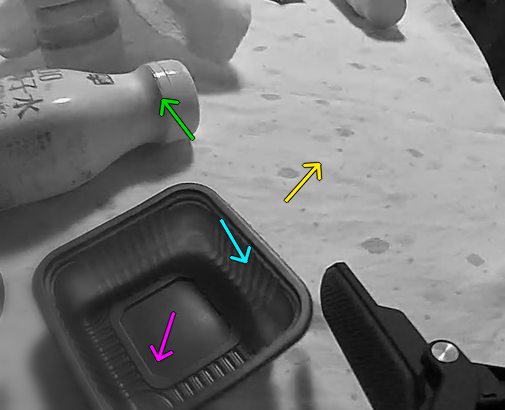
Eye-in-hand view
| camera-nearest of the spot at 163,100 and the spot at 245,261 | spot at 245,261 |
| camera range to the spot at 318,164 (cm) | 19.3 |
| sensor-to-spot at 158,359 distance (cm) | 12.7 |
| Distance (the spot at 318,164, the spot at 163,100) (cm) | 8.0 |
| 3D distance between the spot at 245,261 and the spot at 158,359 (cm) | 4.5 |
